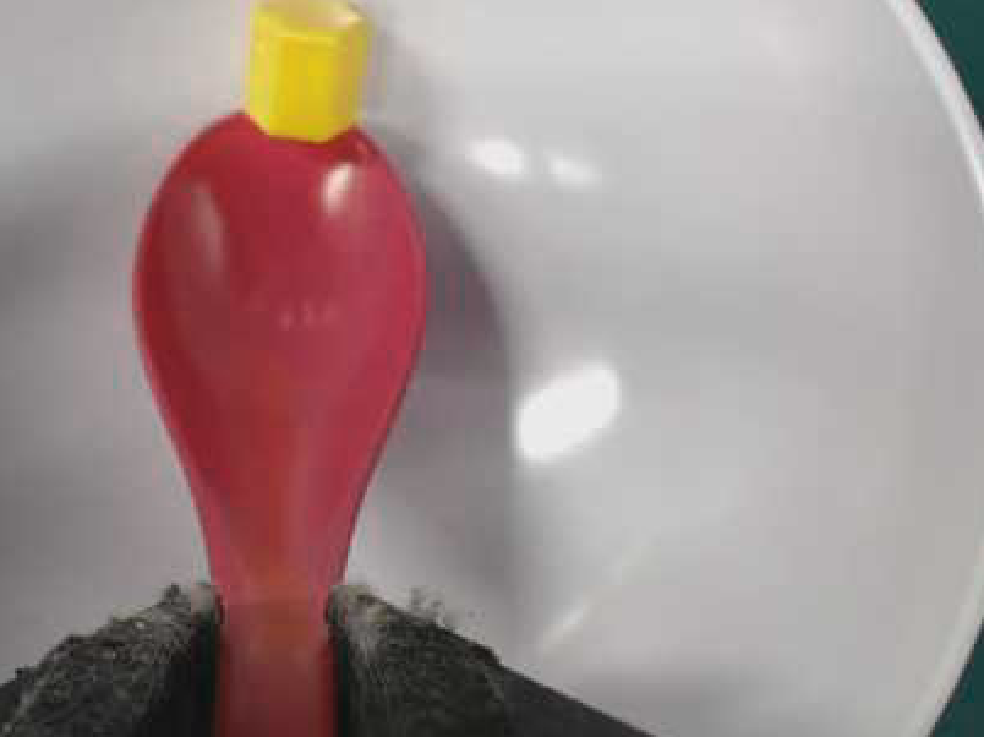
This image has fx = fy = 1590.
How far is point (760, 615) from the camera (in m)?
0.19
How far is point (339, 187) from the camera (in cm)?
19.0
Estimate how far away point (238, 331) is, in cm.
18.3
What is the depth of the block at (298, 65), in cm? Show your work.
Actual span ≈ 1.4 cm
Edge pixels: (249, 59), (365, 74)
Span in the image = √((365 - 249)² + (74 - 59)²) = 117 px
Distance = focal length · actual span / span in the image = 1590 · 1.4 / 117 = 19.0 cm
